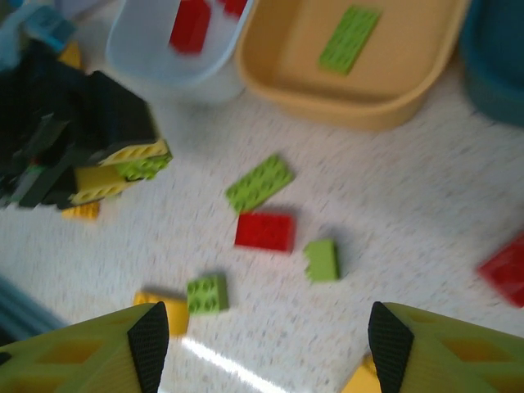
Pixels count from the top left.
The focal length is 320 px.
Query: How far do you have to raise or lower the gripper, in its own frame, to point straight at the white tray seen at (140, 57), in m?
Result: Up 0.057 metres
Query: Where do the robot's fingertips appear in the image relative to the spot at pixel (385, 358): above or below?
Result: Above
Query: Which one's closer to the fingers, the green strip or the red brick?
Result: The red brick
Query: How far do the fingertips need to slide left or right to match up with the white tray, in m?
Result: Left 0.145 metres
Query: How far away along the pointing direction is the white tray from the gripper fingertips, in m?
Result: About 0.333 metres
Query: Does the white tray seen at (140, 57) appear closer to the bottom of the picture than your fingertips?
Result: No
